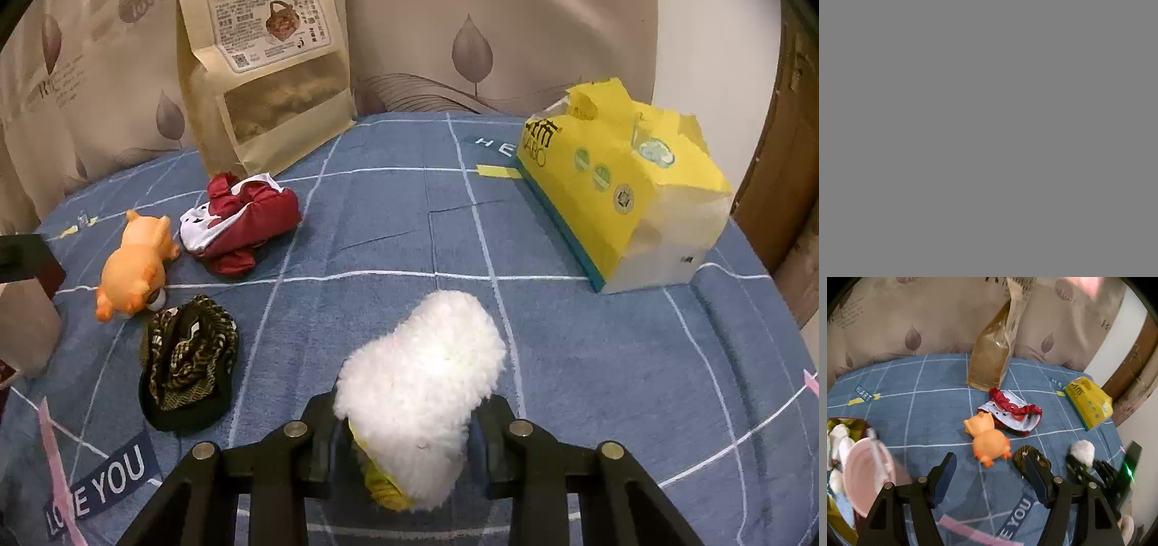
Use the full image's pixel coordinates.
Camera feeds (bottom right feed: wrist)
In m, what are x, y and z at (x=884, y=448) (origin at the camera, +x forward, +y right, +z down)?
(0.102, -0.118, 0.032)

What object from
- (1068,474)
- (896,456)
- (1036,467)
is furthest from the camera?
(1068,474)

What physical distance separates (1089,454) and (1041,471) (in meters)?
0.19

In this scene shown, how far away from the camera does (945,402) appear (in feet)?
0.80

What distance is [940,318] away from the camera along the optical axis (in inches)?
9.65

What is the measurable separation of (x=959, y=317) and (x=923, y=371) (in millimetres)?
179

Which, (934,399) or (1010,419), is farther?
(934,399)

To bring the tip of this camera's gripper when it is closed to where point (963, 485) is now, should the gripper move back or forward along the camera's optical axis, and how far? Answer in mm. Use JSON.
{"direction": "forward", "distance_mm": 39}

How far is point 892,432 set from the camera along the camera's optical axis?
185 millimetres

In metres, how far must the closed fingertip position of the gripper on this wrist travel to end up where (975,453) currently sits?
0.05

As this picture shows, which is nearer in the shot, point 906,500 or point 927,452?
point 906,500

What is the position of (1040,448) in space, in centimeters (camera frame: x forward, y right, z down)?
(23.0, 9.8, 5.6)

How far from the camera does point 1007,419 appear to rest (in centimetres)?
22.1

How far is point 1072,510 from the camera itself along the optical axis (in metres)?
0.16

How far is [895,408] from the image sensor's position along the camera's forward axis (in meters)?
0.21

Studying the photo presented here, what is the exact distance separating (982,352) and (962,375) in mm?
105

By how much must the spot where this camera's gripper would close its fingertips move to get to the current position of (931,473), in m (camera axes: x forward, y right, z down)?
(-0.053, -0.042, 0.004)

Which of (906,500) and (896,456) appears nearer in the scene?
(906,500)

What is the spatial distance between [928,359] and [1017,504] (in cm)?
41.0

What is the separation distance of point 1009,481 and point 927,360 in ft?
1.20

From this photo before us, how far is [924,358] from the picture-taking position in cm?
30.9

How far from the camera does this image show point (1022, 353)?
0.40m

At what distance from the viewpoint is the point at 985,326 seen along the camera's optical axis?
0.29 metres

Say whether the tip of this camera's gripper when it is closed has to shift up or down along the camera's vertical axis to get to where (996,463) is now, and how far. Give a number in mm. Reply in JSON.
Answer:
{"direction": "down", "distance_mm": 38}

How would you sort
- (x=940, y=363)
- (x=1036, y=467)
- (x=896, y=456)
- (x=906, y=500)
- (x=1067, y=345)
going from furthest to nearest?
(x=1067, y=345)
(x=940, y=363)
(x=896, y=456)
(x=1036, y=467)
(x=906, y=500)

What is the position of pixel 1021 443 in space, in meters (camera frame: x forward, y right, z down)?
(0.229, 0.057, 0.044)

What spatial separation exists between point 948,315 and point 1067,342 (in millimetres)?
422
